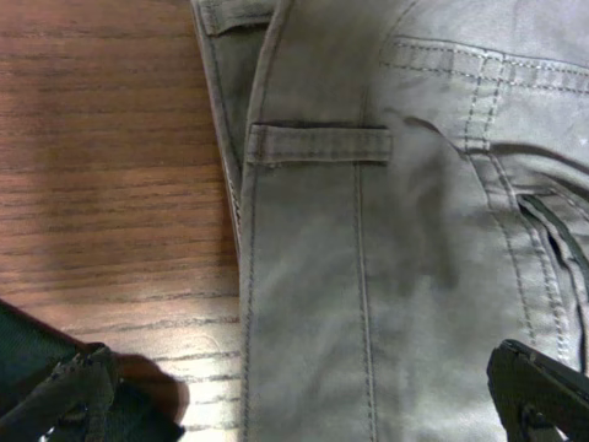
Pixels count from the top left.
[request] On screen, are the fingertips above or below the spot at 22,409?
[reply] In the picture, the fingertips are above the spot at 22,409.
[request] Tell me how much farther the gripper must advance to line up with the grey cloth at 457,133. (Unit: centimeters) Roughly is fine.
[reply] 6 cm more.
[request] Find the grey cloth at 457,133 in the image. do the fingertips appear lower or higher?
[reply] In the image, the fingertips appear lower than the grey cloth at 457,133.
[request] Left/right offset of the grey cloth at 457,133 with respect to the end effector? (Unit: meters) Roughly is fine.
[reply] 0.05 m right or so.
